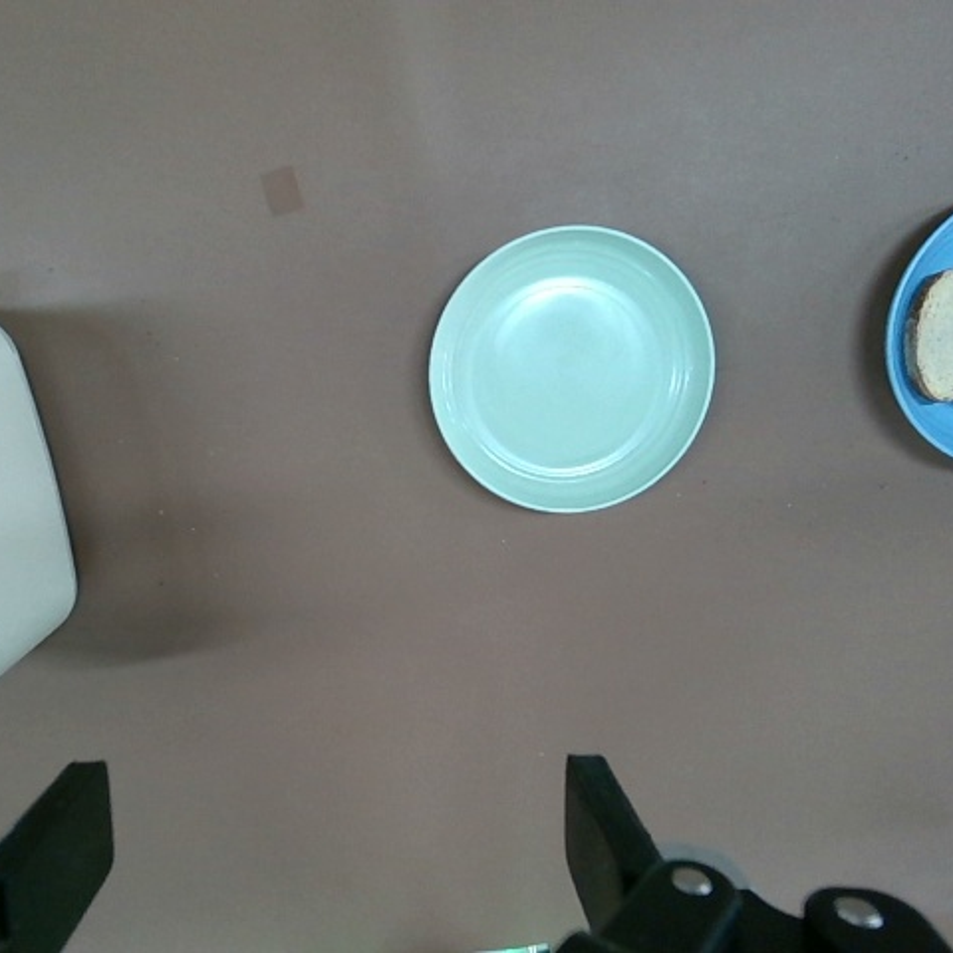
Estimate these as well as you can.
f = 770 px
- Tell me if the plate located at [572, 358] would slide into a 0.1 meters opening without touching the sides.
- no
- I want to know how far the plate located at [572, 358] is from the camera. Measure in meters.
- about 0.549 meters
